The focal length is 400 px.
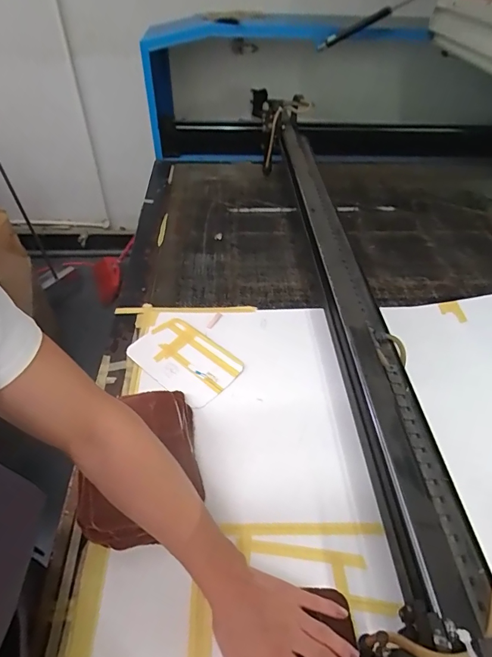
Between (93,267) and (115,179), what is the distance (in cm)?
42.5

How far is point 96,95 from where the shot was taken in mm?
1450

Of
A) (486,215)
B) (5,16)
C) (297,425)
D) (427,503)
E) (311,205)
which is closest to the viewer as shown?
(427,503)

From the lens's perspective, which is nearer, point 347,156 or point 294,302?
point 294,302

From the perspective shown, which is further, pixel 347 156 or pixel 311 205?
pixel 347 156

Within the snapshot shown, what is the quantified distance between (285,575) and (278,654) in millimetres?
85

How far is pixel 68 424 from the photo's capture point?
35.2 centimetres

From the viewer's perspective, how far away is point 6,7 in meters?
1.441

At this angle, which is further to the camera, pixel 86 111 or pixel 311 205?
pixel 86 111

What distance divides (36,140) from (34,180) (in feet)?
0.550

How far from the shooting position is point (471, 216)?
1061mm

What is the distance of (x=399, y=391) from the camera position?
0.553 meters

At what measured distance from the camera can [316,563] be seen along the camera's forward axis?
0.510m

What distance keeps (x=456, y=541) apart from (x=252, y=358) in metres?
0.411

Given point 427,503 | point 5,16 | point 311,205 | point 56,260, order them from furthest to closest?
1. point 56,260
2. point 5,16
3. point 311,205
4. point 427,503

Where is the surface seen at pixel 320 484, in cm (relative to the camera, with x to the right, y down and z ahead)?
(11.1, 23.1, 59.6)

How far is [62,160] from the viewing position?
1.757 meters

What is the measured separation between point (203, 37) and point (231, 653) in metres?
1.343

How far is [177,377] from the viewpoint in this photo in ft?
2.302

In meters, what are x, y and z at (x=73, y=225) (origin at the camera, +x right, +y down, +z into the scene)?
(-0.810, -0.485, 1.887)

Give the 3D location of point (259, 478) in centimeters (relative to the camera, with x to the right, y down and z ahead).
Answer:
(2.1, 22.8, 61.0)

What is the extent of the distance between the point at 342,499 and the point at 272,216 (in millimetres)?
723

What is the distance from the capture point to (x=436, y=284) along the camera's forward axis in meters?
0.885
